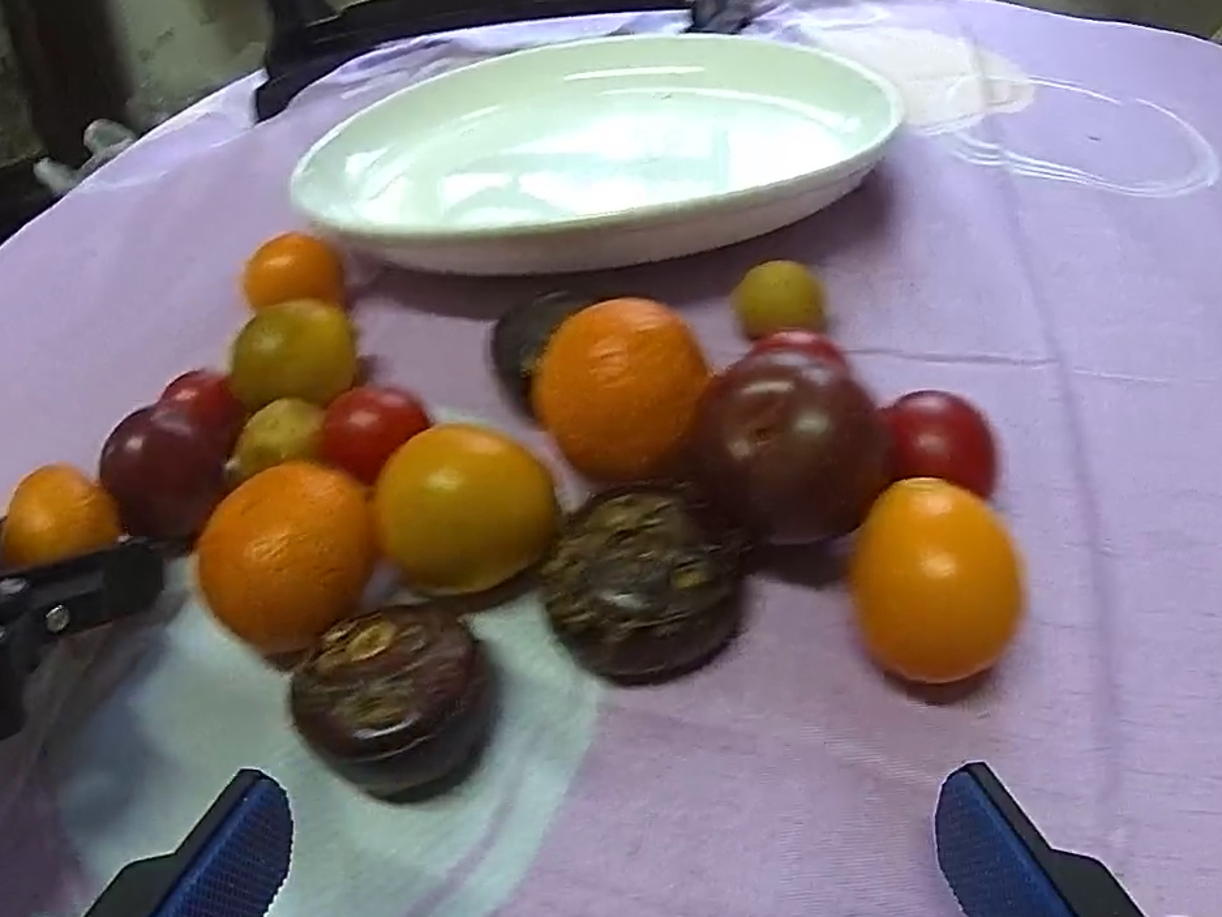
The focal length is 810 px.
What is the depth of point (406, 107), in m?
0.36
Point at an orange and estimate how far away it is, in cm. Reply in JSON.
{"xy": [624, 368], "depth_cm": 16.8}
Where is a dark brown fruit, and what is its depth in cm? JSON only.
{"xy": [391, 698], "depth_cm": 13.9}
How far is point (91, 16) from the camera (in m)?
1.09
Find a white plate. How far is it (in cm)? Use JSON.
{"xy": [609, 150], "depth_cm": 32.6}
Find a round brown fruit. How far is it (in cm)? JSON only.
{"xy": [159, 463], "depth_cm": 18.6}
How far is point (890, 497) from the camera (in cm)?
14.6
